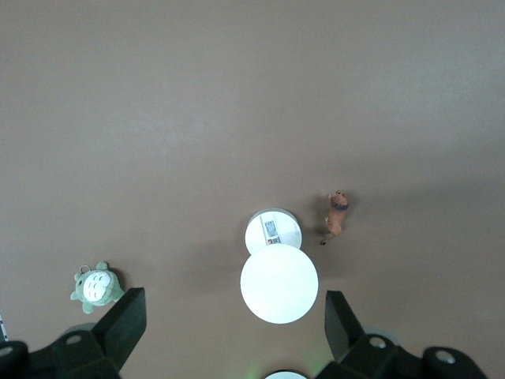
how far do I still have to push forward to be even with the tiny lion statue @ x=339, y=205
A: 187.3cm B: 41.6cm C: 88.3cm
B
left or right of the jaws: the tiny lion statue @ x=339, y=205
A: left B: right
B
